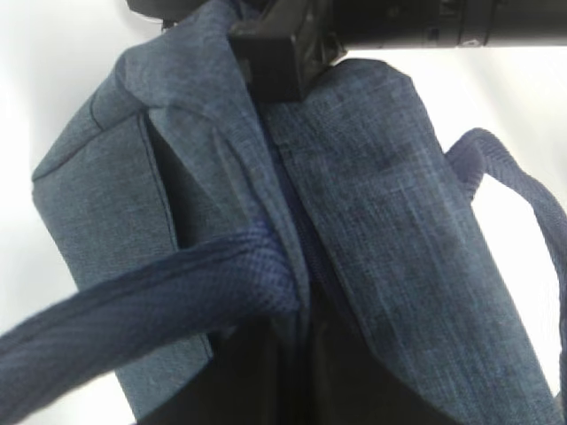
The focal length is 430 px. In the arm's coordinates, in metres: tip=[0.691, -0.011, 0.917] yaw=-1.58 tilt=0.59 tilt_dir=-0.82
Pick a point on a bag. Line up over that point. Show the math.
Bag: pixel (282, 265)
Where the gripper would land: (177, 257)
Gap right in the image ≈ -0.014 m (measured in the arm's xy plane; from this camera angle, the point appears right of the landing spot)
Gap up in the image ≈ 0.017 m
Image right, in the arm's axes = (cos(yaw), sin(yaw)) = (cos(-1.58), sin(-1.58)) = (-0.009, -1.000)
Image up, in the arm's axes = (-sin(yaw), cos(yaw)) = (1.000, -0.009)
Move = gap right × image right + gap up × image up = -0.014 × (-0.009, -1.000) + 0.017 × (1.000, -0.009) = (0.017, 0.014) m
Goal = tip + move = (0.691, -0.011) + (0.017, 0.014) = (0.708, 0.003) m
Length of the move = √(0.017² + 0.014²) = 0.022 m
Lined up to begin with (within 0.02 m)? 0.022 ≥ 0.02, so no
